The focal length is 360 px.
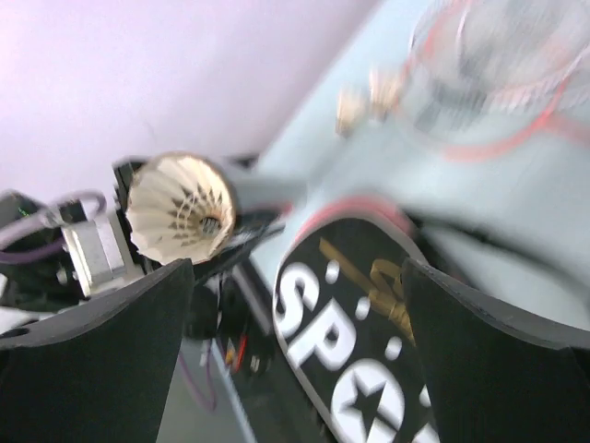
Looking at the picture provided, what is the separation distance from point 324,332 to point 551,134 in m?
0.390

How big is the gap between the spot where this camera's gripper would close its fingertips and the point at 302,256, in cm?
41.4

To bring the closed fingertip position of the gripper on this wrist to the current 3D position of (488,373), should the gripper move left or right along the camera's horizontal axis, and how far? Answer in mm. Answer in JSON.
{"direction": "right", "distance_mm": 43}

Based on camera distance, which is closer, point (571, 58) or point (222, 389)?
point (571, 58)

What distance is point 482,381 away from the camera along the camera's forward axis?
8.2 centimetres

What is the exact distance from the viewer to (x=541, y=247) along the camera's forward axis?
15.60 inches

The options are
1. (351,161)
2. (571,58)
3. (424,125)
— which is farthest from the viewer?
(351,161)

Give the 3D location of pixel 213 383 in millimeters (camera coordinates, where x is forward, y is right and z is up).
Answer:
(639, -174, -305)

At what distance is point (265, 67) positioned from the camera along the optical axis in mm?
704

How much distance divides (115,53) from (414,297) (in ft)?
2.097

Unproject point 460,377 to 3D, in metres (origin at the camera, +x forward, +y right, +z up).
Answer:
(0.093, 0.042, -0.043)

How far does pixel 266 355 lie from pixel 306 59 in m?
0.589

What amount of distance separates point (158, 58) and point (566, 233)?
66.1 centimetres

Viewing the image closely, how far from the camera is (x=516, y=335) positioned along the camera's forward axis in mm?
69

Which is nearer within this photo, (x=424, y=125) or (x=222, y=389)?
(x=424, y=125)

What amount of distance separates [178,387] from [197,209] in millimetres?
613

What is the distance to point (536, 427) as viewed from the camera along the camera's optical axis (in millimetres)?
66

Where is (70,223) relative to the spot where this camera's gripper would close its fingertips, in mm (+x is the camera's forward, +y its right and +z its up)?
(84, -162, 14)

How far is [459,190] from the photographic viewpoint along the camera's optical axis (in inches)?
18.89

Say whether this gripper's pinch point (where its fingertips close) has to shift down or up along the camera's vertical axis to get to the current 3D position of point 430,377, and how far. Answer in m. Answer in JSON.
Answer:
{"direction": "down", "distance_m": 0.035}

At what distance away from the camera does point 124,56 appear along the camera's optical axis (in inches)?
22.59

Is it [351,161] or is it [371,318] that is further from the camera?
[351,161]

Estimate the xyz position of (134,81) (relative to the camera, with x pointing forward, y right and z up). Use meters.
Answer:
(0.602, -0.304, 0.242)

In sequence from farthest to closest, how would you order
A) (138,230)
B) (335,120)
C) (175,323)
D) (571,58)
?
1. (335,120)
2. (571,58)
3. (138,230)
4. (175,323)

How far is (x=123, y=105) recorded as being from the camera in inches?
24.31

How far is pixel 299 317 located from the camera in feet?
1.737

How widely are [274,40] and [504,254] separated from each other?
56.0 cm
